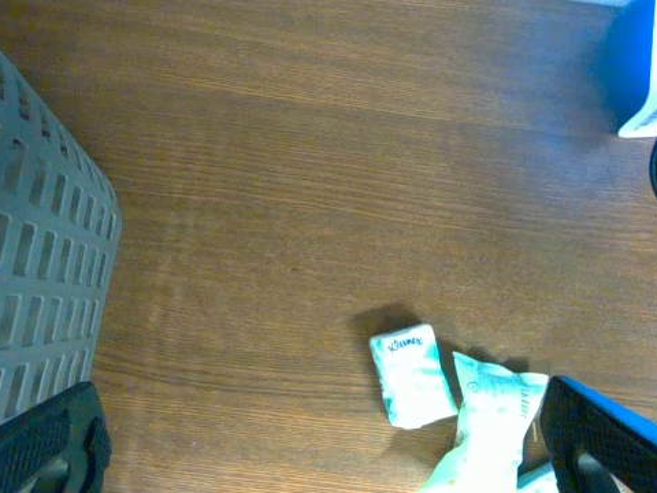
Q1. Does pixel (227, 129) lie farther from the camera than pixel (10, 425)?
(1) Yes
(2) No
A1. 1

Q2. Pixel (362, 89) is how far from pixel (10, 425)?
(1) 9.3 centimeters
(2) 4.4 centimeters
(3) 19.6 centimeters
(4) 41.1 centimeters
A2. 4

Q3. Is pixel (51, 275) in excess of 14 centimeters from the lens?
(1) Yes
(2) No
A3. 1

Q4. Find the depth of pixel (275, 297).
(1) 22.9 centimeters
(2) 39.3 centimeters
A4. 2

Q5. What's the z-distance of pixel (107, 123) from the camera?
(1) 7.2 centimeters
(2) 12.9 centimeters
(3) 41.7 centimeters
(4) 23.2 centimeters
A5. 3

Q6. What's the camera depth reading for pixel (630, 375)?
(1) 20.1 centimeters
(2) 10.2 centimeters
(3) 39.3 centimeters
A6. 3

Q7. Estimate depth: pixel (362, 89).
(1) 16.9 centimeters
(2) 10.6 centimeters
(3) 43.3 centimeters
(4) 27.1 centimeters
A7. 3

